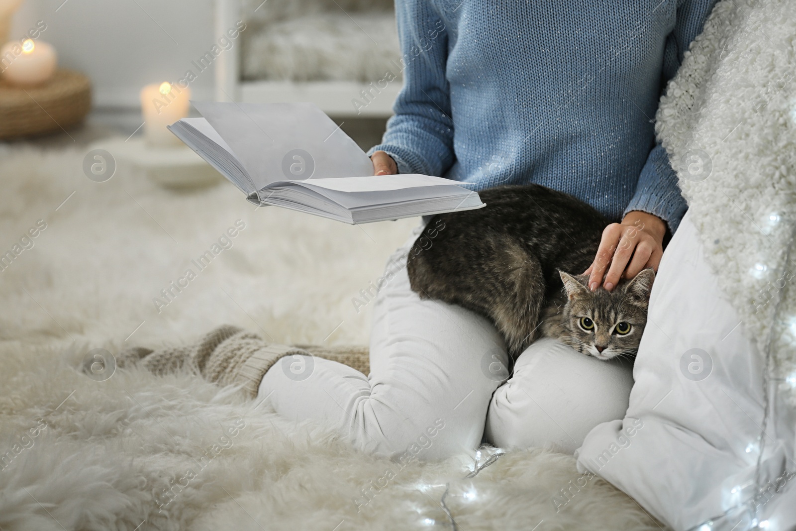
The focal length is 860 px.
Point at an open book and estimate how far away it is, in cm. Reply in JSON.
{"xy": [310, 163], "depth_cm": 86.7}
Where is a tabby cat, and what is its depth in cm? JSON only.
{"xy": [531, 270], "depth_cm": 90.9}
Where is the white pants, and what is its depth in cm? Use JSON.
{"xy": [447, 383], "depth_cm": 89.1}
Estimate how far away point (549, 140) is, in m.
0.965
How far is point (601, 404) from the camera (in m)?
0.858
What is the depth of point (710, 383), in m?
0.747
